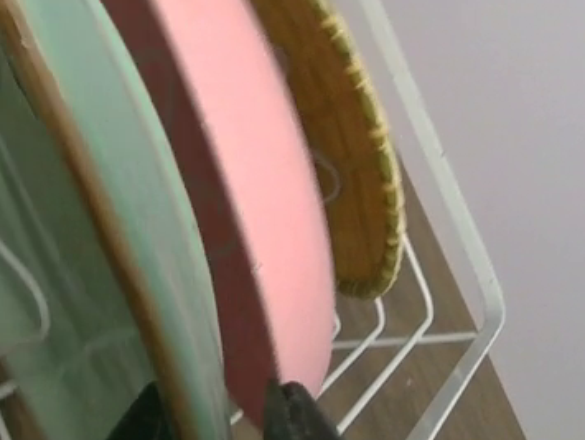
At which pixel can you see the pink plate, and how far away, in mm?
[185,73], 120 mm

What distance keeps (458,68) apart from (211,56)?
494 millimetres

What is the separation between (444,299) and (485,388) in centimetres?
9.0

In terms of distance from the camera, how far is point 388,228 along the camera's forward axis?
24.3cm

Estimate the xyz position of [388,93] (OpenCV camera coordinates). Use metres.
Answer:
(0.089, -0.120, 0.617)

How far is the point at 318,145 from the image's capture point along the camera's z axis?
0.253m

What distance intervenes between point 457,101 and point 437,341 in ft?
0.697

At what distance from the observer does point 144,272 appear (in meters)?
0.064

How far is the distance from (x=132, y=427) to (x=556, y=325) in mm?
600

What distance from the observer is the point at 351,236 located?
0.262 m

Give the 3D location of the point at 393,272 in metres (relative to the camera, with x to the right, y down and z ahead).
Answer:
(0.038, 0.020, 0.255)

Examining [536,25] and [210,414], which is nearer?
[210,414]

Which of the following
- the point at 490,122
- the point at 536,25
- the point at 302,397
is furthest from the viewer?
the point at 490,122

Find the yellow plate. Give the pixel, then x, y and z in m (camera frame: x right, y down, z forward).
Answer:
(333, 122), at (0.015, -0.036, 0.241)

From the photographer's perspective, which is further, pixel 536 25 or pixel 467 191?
pixel 467 191

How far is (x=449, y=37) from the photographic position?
57.8cm

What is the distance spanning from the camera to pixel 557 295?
0.606 metres

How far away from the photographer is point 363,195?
0.246m

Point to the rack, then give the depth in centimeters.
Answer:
(462, 272), 63.8 centimeters

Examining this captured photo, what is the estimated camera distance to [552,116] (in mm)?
562
